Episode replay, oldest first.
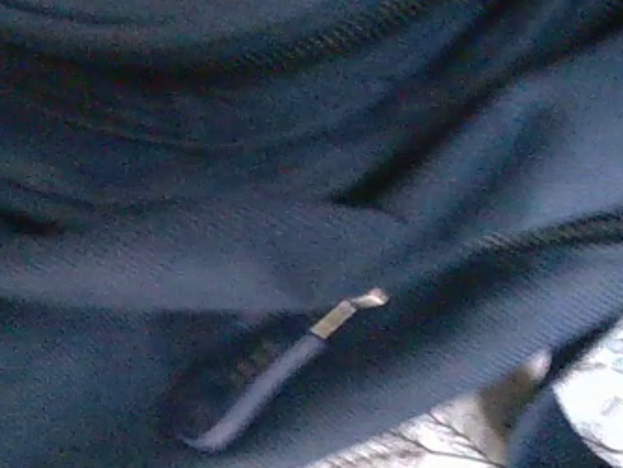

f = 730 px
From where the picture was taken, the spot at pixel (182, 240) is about 10.4 cm away.
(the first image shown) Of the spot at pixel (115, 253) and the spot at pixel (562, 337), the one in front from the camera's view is the spot at pixel (115, 253).
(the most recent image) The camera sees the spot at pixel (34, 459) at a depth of 13.4 cm.
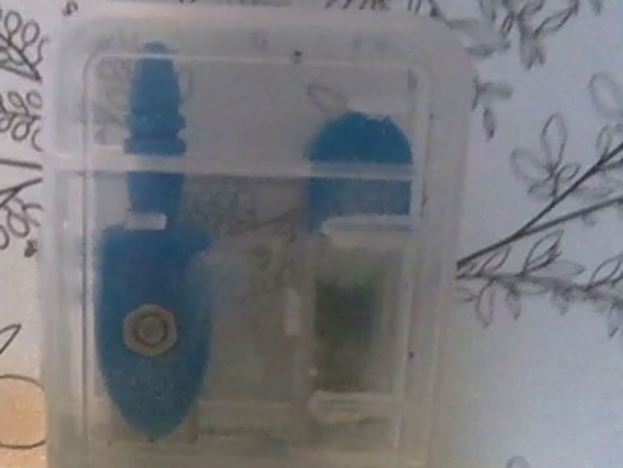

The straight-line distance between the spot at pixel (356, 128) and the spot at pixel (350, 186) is 0.6 cm.
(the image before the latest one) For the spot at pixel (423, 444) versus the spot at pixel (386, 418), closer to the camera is the spot at pixel (386, 418).
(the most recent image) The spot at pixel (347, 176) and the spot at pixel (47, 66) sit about 3.3 cm from each other.
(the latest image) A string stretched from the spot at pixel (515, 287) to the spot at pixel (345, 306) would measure 2.6 cm.
